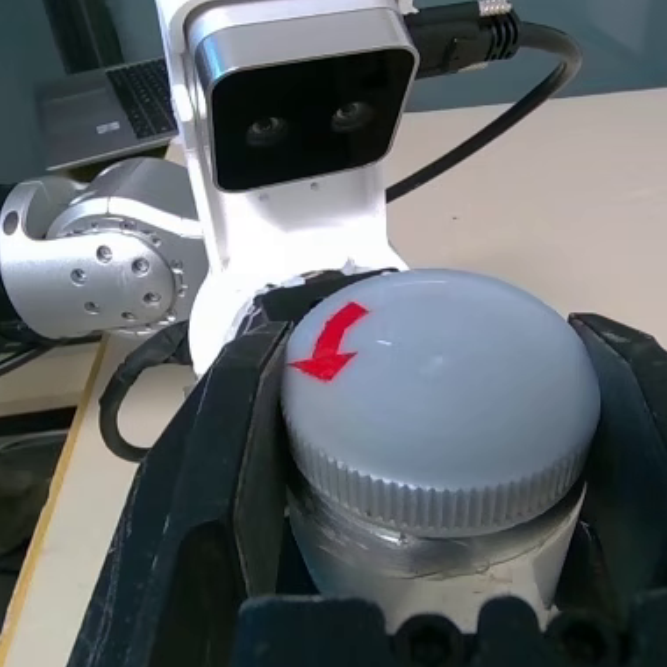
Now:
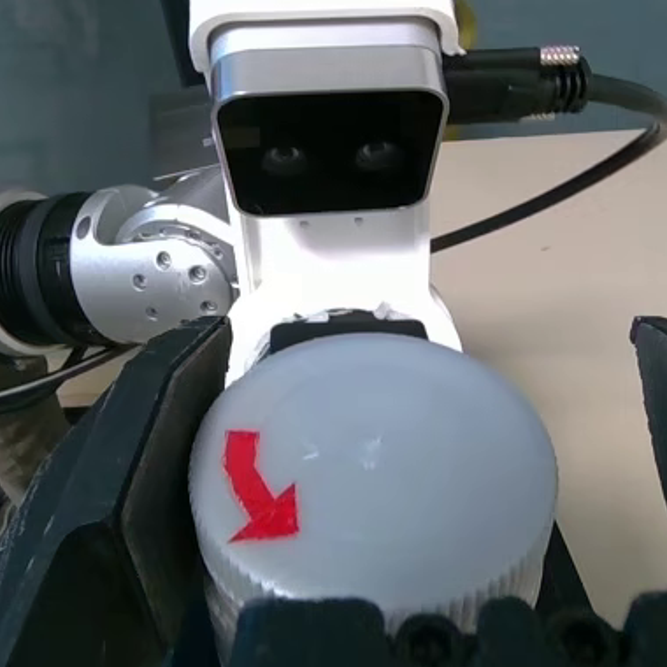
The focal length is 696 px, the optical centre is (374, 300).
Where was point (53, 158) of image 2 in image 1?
out of view
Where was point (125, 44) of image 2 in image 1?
out of view
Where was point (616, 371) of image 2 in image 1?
hidden
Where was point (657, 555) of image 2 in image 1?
hidden
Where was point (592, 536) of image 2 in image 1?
hidden
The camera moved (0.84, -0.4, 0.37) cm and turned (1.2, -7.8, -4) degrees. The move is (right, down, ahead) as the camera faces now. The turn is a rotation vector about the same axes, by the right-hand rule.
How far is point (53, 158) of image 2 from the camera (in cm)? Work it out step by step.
In image 1: out of view, so can't triangulate
Depth by eye ≈ 117.0 cm
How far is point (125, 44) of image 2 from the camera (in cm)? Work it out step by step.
In image 1: out of view, so can't triangulate
Depth by eye ≈ 105.0 cm
